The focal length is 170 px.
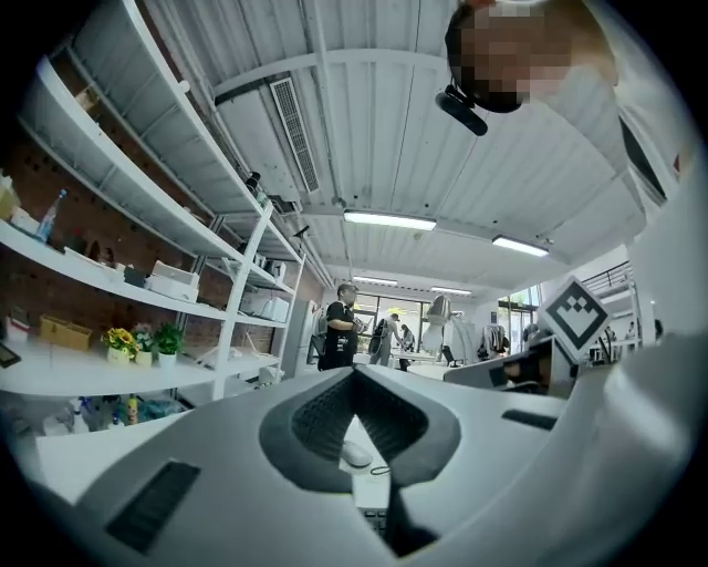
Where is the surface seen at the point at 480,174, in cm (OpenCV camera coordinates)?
(144.0, -126.9, 145.8)

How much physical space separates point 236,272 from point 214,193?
0.649 m

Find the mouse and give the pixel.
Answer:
(356, 453)

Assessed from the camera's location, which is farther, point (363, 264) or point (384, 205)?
point (363, 264)

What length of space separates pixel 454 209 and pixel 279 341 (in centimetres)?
342.1

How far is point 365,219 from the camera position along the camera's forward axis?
206.0 cm

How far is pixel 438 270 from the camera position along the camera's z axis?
410.6 cm

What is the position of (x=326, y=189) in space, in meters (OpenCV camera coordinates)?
(-0.417, -1.335, 2.166)

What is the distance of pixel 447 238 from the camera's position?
2772mm

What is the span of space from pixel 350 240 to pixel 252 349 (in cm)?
264.5

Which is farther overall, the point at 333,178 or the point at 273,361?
the point at 333,178

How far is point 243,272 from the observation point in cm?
107.8

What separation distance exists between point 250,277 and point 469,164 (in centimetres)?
269.2

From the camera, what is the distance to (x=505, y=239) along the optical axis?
73.92 inches

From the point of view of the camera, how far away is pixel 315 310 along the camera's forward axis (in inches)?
124.11

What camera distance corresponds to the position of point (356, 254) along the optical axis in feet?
12.987

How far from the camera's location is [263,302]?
1586 mm

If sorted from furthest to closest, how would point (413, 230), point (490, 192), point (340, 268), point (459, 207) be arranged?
1. point (340, 268)
2. point (413, 230)
3. point (459, 207)
4. point (490, 192)
